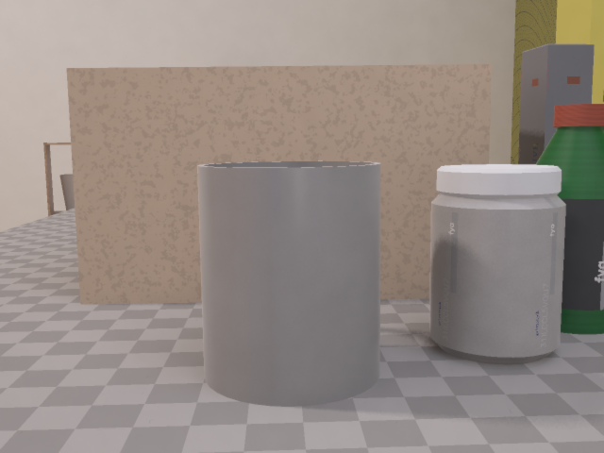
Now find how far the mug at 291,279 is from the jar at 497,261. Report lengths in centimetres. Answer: About 11.3 centimetres
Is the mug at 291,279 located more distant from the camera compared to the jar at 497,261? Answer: No
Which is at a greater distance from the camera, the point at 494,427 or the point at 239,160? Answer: The point at 239,160
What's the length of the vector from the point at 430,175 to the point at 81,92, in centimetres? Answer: About 25.6 centimetres
